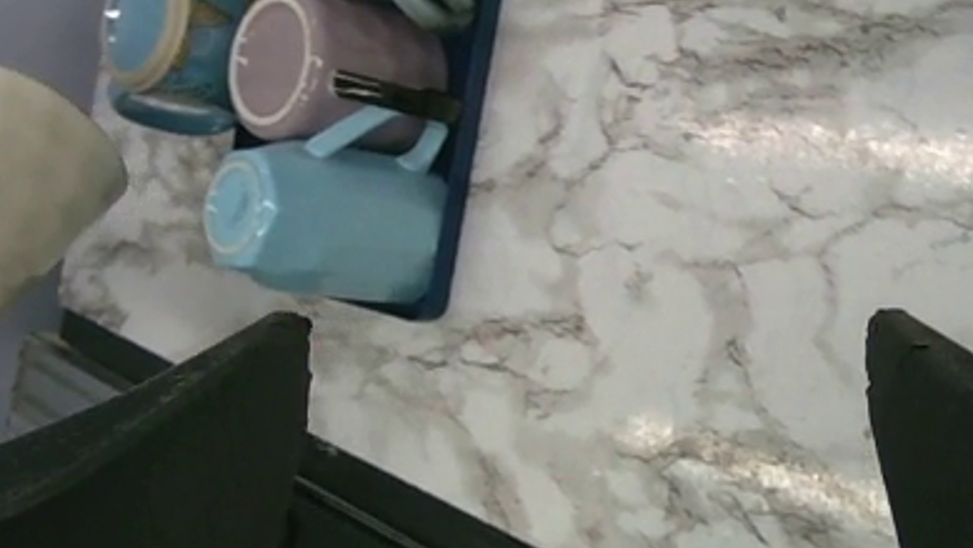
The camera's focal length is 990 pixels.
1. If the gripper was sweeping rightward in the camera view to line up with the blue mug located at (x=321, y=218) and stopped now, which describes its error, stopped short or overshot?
overshot
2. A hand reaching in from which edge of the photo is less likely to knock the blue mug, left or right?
right
